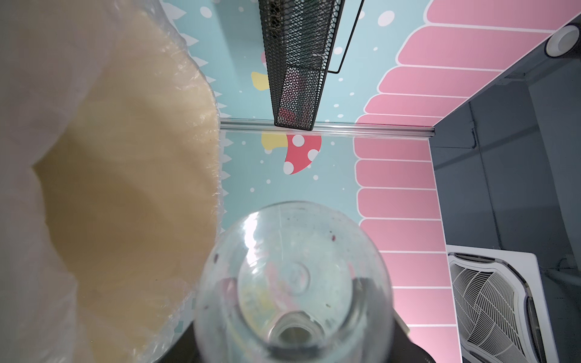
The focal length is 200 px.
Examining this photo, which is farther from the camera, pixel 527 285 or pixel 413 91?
pixel 527 285

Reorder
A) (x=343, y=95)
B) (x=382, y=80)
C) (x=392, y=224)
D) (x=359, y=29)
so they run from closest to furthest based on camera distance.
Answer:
(x=359, y=29) → (x=382, y=80) → (x=343, y=95) → (x=392, y=224)

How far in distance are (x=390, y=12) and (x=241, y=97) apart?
0.44 meters

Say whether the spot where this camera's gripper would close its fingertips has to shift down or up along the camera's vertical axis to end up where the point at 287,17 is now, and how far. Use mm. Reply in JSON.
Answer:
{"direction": "up", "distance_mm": 209}

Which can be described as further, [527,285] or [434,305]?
[527,285]

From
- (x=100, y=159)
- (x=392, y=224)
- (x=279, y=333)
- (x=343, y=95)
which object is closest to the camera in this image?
(x=279, y=333)

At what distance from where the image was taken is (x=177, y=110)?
244 mm

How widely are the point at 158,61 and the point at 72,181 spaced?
8.07 inches

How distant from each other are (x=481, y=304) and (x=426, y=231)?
1582 mm

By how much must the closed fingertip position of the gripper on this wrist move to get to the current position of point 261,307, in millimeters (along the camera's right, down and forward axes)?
(-12, -6, -22)

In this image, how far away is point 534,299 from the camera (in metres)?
1.33

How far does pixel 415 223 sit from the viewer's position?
2.379ft

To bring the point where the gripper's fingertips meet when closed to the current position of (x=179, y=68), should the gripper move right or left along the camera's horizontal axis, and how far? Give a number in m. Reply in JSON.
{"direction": "left", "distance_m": 0.101}

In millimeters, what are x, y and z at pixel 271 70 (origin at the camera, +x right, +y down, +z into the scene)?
(-31, -142, 289)

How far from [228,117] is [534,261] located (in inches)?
82.71

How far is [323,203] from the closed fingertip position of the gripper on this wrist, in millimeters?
646

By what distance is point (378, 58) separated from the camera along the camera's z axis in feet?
1.66

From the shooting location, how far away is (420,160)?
78.5cm

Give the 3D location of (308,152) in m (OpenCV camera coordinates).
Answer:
(0.059, -0.087, 0.777)

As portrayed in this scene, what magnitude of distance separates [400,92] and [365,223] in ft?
1.35

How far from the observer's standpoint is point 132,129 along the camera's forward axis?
248mm

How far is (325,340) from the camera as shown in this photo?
0.07 m

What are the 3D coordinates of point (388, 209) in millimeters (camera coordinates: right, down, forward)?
(342, 112, 734)

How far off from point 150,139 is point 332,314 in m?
0.28

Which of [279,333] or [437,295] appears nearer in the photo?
[279,333]

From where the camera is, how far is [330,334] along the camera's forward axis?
6.3 cm

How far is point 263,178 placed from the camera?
74.5 centimetres
